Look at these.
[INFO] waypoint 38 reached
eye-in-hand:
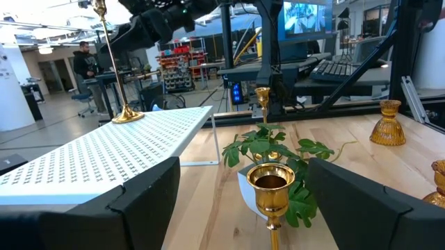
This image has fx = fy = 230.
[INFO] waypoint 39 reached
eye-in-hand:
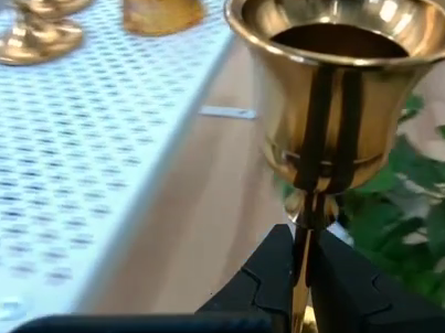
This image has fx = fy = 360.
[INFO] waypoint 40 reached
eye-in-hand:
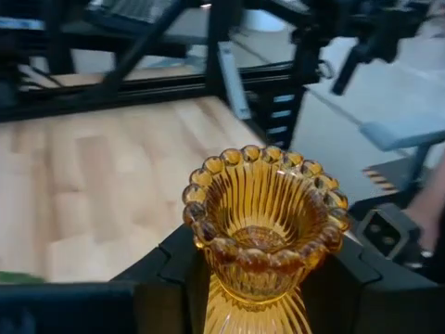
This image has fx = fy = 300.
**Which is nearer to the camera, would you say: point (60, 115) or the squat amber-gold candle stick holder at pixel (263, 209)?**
The squat amber-gold candle stick holder at pixel (263, 209)

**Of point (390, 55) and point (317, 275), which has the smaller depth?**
Point (317, 275)

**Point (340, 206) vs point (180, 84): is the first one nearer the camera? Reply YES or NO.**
YES

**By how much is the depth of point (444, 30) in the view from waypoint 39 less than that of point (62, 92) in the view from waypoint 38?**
459.9 centimeters

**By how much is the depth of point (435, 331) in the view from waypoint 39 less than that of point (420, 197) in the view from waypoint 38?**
32.8 centimeters

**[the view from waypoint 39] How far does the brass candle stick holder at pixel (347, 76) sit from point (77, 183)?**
15.4 centimeters

